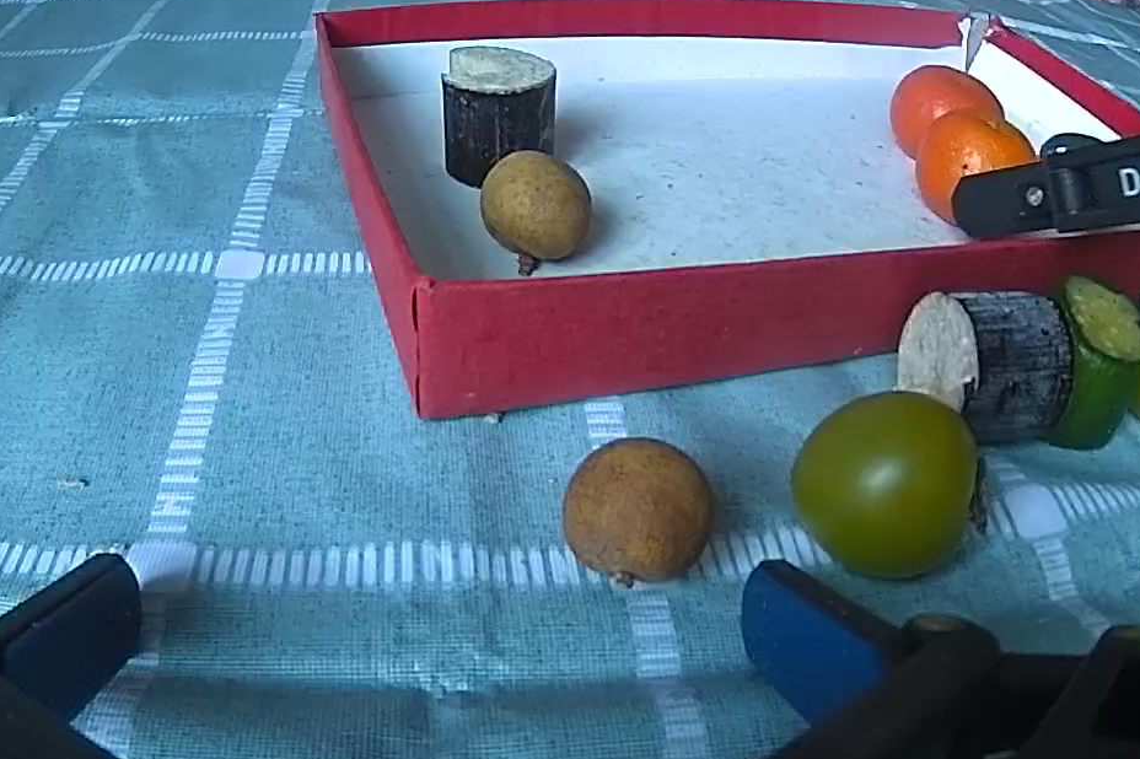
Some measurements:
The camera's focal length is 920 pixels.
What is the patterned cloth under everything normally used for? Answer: Covering a table
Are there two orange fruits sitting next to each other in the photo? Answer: Yes, two orange fruits are sitting side by side.
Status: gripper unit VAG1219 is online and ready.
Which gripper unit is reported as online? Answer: VAG1219
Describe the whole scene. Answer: A shallow red box with a white interior sits on a blue-green cloth with white checked lines, holding two orange fruits, a round brown fruit and a dark-skinned cut piece with a pale end. Outside the box are another round brown fruit, a smooth green fruit, a second dark-skinned cut piece and a green cut piece. Black and blue gripper parts show at the bottom, and another black mechanical part reaches in from the right.
